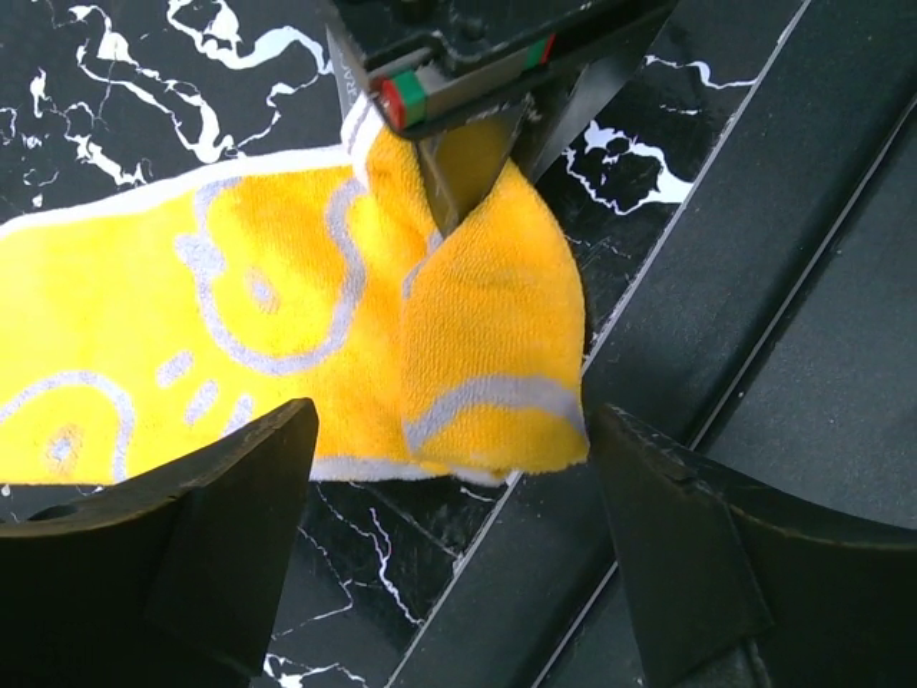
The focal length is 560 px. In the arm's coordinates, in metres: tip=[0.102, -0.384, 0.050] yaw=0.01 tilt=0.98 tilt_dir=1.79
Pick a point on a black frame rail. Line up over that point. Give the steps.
Black frame rail: at (745, 287)
Where the gripper would land: (453, 421)
Error right in the image ≈ 0.080 m
Error up in the image ≈ 0.040 m
Image right, in the arm's axes = (cos(yaw), sin(yaw)) = (cos(0.01), sin(0.01)) = (1.000, 0.010)
Image up, in the arm's axes = (-sin(yaw), cos(yaw)) = (-0.010, 1.000)
Move = error right × image right + error up × image up = 0.080 × (1.000, 0.010) + 0.040 × (-0.010, 1.000) = (0.080, 0.041) m
Goal = tip + move = (0.102, -0.384) + (0.080, 0.041) = (0.182, -0.343) m
Distance to move = √(0.080² + 0.041²) = 0.090 m
Lined up before the move (within 0.02 m)? 0.090 ≥ 0.02, so no
